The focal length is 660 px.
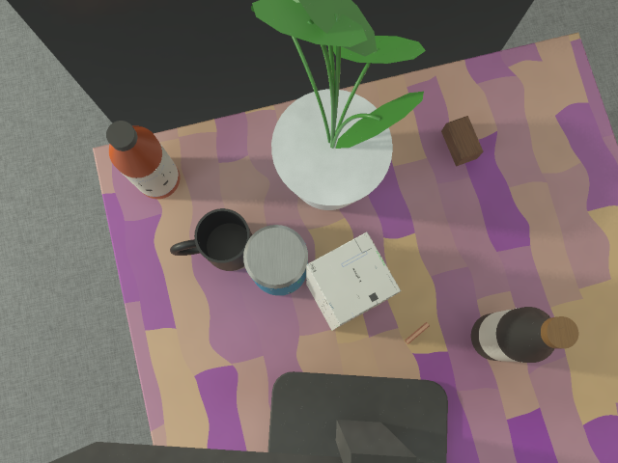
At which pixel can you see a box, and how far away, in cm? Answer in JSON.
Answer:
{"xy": [350, 281], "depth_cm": 65.5}

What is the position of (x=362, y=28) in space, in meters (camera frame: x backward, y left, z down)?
(-0.524, -0.042, -0.160)

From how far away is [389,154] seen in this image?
762mm

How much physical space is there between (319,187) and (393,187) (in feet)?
0.539

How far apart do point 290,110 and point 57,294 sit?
3.798 feet

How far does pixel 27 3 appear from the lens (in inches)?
28.89

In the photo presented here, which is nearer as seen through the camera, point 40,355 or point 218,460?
point 218,460

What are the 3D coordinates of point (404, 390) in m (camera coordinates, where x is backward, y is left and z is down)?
(-0.828, -0.119, 0.198)

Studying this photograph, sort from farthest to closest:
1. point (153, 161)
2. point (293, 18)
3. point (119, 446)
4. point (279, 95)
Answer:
point (279, 95) → point (153, 161) → point (119, 446) → point (293, 18)

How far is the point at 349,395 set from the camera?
82.7 centimetres

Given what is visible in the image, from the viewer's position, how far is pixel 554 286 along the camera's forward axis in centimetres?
86.2

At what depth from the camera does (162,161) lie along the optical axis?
30.77 inches

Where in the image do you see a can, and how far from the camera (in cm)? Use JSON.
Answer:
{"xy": [276, 259], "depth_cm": 75.6}

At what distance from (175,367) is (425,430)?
32.2 cm

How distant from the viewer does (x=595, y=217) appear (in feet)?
2.880

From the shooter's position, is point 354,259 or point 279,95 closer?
point 354,259

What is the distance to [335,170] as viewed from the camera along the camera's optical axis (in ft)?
2.488

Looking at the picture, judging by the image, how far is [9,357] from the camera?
167.1 cm

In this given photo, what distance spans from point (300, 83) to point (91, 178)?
2.734 feet
